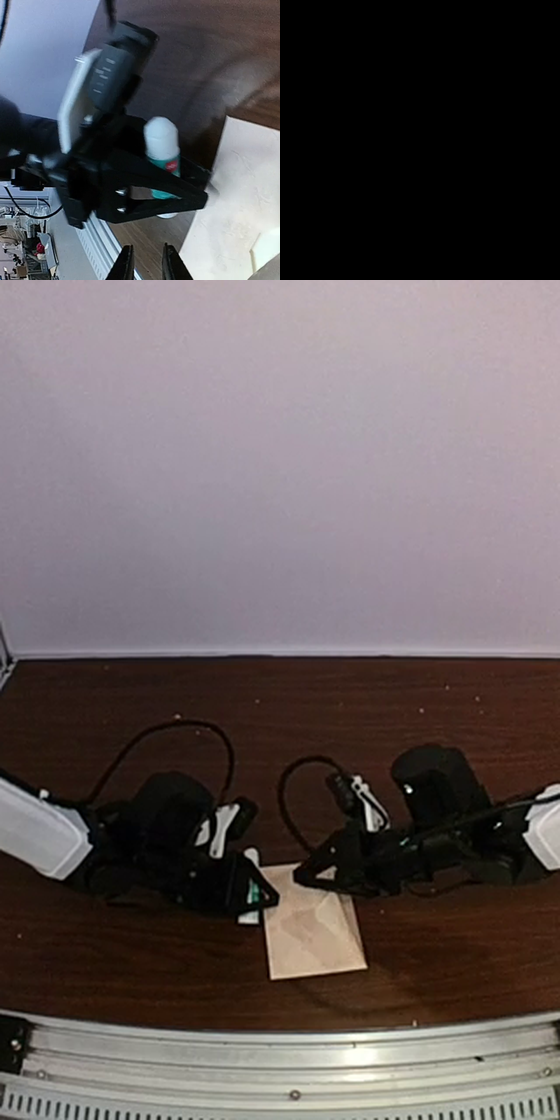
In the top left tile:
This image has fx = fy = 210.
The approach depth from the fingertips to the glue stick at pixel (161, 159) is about 6 cm.
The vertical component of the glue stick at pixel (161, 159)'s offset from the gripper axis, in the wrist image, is 2 cm up.
